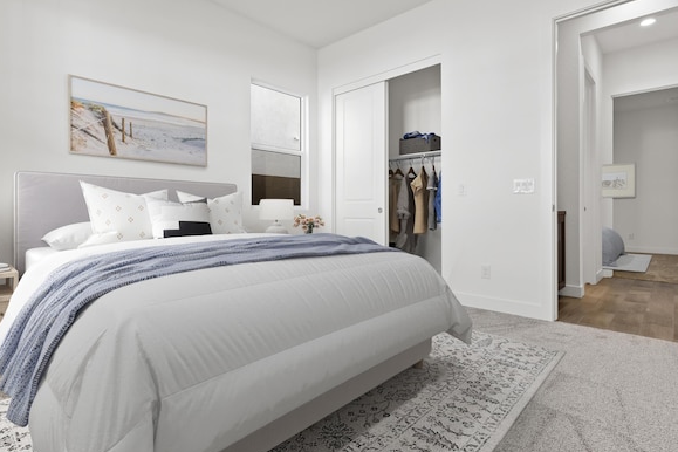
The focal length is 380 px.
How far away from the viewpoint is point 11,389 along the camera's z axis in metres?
1.13

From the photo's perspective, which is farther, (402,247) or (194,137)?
(402,247)

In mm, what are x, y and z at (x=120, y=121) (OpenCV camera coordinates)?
(-1832, -875, 3188)

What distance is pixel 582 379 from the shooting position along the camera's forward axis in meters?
1.99

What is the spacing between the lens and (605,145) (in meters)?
5.62

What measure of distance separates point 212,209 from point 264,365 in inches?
84.2

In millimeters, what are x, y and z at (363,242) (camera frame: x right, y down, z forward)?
(145, 102, 2301)

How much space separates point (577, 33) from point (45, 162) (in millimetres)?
4939

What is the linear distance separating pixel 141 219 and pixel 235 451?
1.99 meters

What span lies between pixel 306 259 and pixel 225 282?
46 cm

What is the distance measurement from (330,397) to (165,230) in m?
1.72

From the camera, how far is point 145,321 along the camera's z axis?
959mm

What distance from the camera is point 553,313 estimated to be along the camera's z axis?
3.10 meters

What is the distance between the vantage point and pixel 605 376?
6.69 feet

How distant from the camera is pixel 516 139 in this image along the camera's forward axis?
10.8ft

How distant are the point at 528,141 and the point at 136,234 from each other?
311 cm

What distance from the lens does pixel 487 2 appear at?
3487 millimetres

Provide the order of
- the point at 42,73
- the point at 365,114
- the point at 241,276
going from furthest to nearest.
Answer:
the point at 365,114 > the point at 42,73 > the point at 241,276

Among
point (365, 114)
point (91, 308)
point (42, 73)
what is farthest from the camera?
point (365, 114)

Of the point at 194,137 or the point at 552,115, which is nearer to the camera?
the point at 552,115

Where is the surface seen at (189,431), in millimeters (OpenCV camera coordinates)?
(-374, 513, 946)

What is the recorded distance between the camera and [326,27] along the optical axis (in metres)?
4.40

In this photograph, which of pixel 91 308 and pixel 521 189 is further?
pixel 521 189
